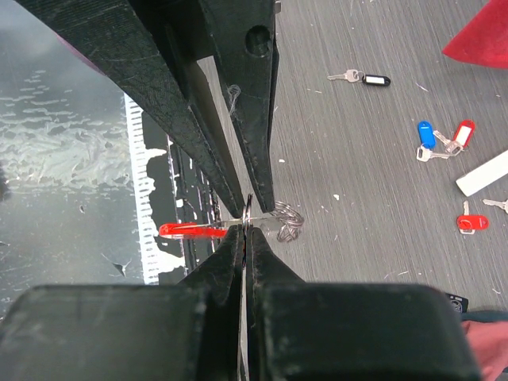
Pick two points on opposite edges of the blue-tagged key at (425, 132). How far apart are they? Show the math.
Real size ≈ 4.8 cm
Edge pixels: (422, 120), (430, 148)
Size in pixels = √((430 − 422)² + (148 − 120)²) = 29 px
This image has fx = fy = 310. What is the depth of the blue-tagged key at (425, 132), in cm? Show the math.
Distance from the camera = focal length × real size / size in pixels = 310 × 4.8 / 29 = 51.3 cm
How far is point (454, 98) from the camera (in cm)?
51.7
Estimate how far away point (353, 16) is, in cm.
55.6
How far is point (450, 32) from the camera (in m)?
0.538
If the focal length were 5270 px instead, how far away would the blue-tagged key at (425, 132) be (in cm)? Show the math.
Distance from the camera = focal length × real size / size in pixels = 5270 × 4.8 / 29 = 872.3 cm
